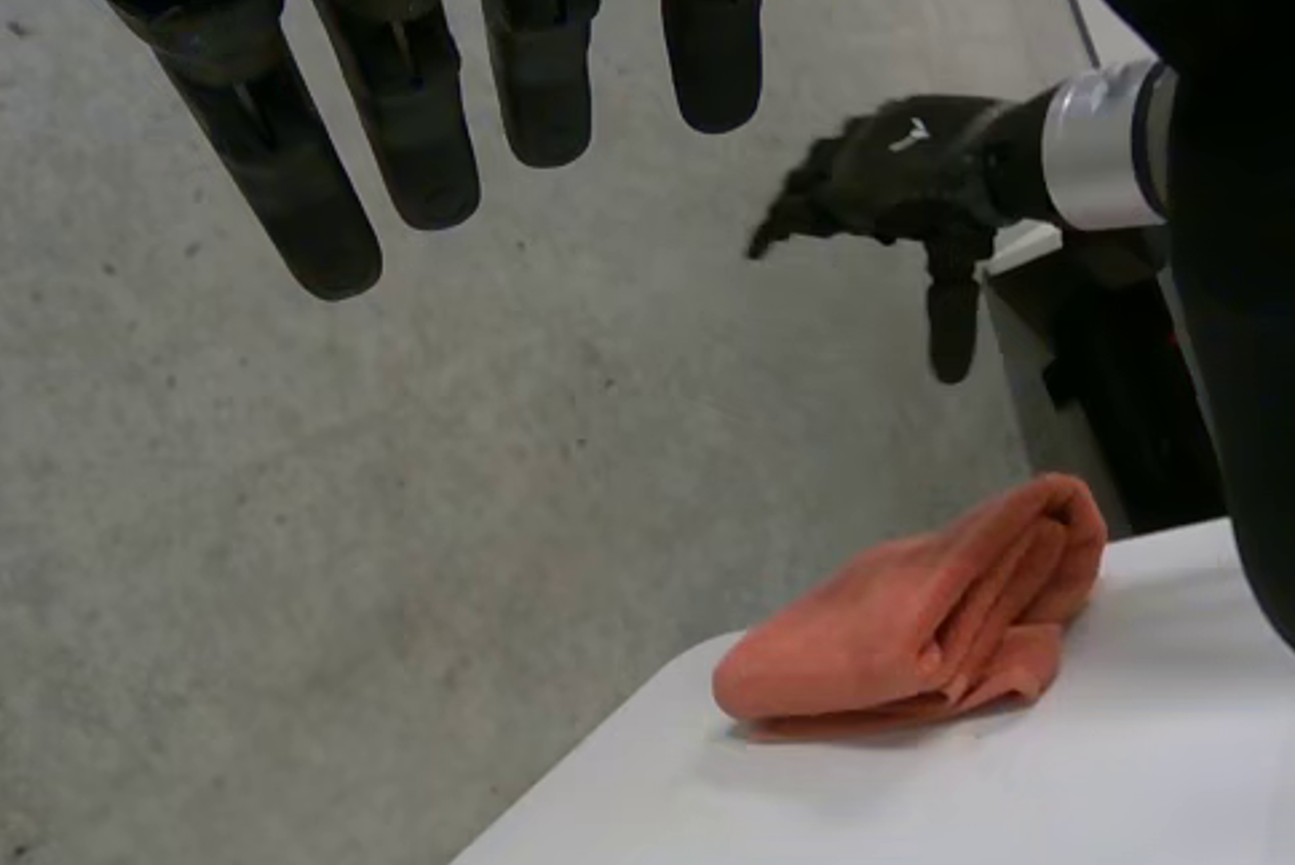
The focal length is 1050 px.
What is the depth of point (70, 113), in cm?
64.5
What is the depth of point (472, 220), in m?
0.879
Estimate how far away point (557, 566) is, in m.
0.870
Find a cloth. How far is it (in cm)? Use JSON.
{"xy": [921, 619], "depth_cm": 54.7}
